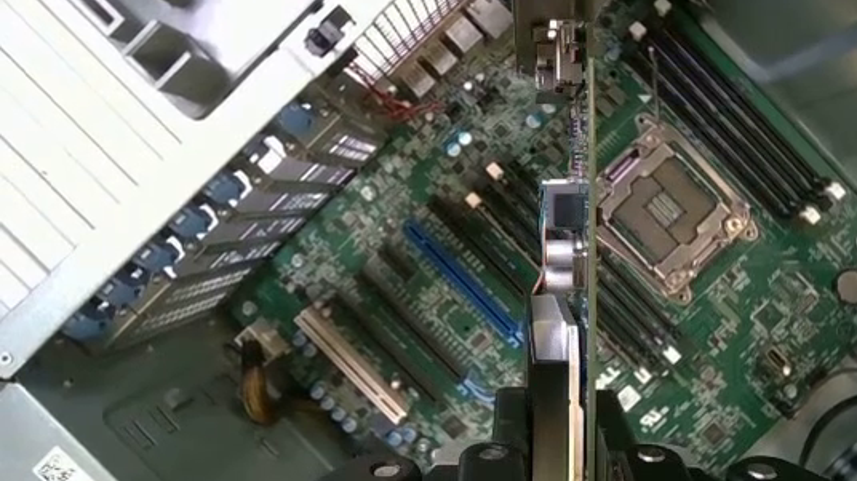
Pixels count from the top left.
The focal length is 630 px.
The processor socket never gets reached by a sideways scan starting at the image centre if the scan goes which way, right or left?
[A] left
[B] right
A
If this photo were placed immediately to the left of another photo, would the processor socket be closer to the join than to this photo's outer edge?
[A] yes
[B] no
A
